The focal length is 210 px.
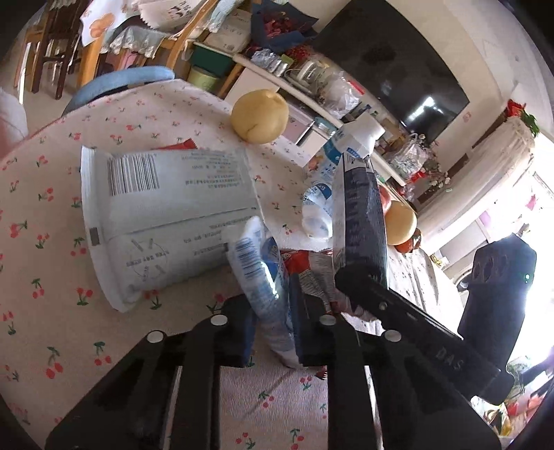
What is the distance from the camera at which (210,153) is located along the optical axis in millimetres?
149

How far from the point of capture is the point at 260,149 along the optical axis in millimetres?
287

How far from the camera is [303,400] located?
0.11 meters

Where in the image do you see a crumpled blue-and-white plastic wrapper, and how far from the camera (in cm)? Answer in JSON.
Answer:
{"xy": [263, 277], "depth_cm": 8.9}

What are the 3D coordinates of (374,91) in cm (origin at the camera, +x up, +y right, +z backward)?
(94.7, 70.7, -115.2)

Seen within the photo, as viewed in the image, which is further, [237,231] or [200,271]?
[200,271]

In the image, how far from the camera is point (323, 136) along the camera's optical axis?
1.20 meters

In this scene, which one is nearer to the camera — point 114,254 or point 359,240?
point 114,254

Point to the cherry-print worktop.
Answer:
(52, 277)

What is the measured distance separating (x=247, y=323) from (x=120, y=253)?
71 millimetres

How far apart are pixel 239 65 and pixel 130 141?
46.41 inches

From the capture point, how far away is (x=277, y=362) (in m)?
0.12

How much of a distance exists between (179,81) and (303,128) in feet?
3.22

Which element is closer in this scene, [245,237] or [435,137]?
[245,237]

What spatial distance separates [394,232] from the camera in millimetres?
323

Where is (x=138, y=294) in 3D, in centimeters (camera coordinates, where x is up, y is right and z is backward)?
(-3.6, -7.1, -9.0)

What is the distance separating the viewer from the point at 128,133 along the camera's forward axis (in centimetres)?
15.9

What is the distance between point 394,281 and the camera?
11.30 inches

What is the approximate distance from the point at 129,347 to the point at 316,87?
1399 millimetres
